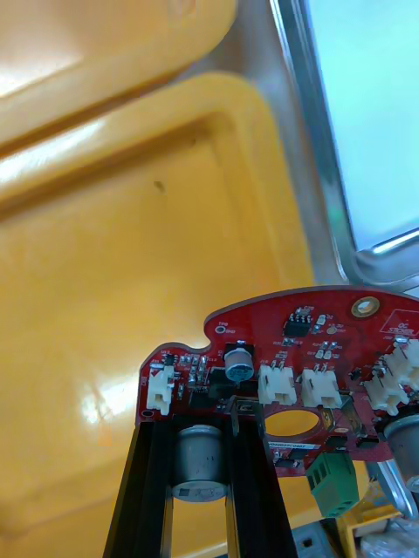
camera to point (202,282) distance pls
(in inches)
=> About 9.5 inches.
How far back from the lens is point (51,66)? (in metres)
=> About 0.185 metres.
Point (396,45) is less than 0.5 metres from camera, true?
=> Yes.
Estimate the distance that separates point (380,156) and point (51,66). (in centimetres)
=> About 20.5 centimetres.
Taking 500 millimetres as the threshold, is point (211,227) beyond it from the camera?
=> No.
